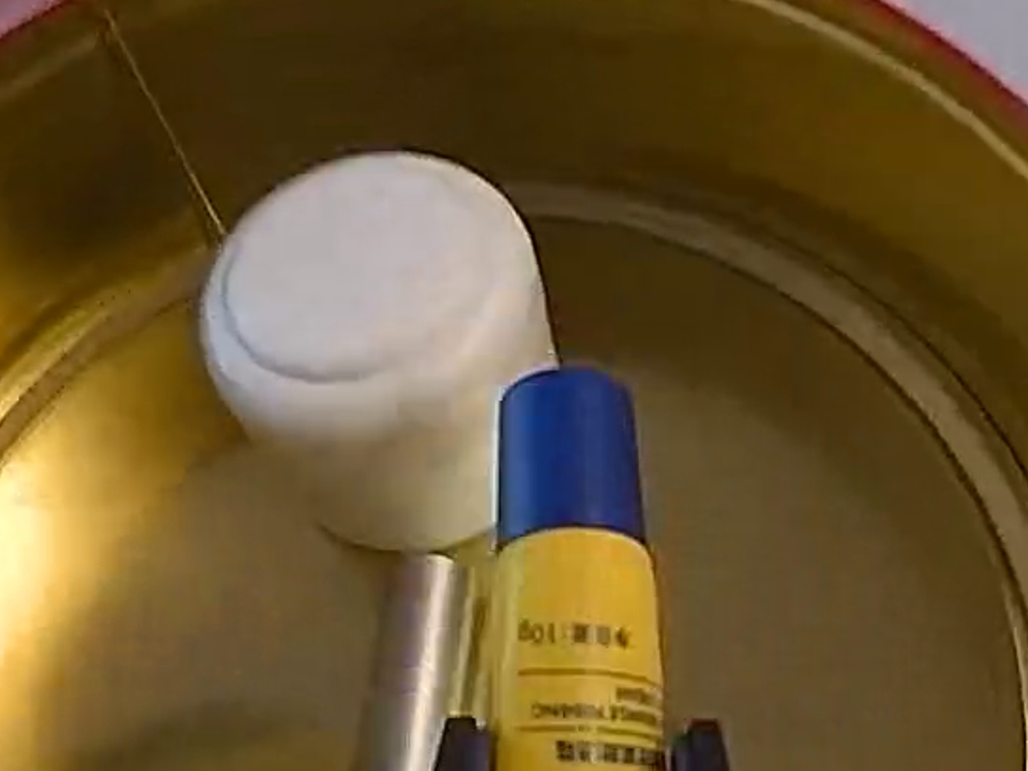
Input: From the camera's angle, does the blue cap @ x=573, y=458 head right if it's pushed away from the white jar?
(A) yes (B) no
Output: A
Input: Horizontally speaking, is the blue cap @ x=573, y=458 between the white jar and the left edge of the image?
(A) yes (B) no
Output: B
